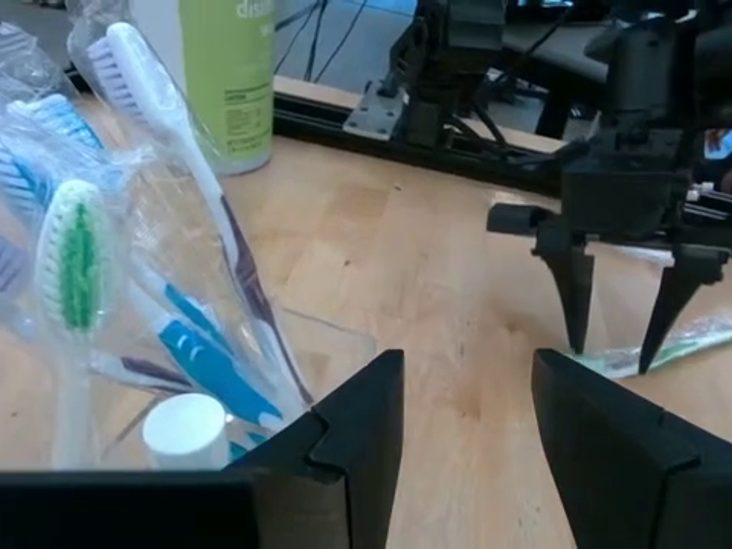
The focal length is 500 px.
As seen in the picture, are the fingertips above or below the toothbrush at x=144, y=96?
Below
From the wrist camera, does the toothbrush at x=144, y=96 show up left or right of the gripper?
Left
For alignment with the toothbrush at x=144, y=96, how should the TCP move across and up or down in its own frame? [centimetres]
9.1cm to the left and 5.7cm up
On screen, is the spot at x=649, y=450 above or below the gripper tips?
Below
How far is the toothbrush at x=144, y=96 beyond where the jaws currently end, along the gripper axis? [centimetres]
5.5cm
